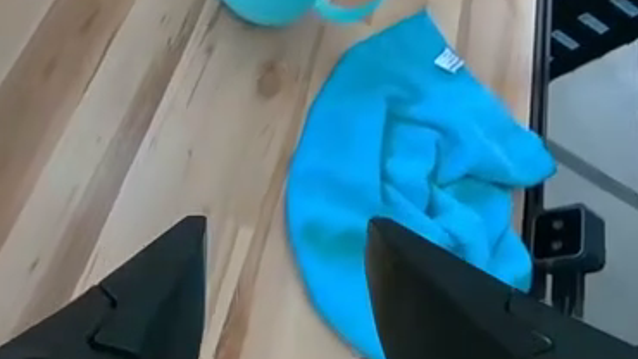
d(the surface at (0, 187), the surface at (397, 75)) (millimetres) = 298
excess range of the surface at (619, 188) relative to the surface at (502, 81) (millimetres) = 1653
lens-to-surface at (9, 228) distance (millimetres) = 279
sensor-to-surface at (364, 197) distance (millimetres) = 388
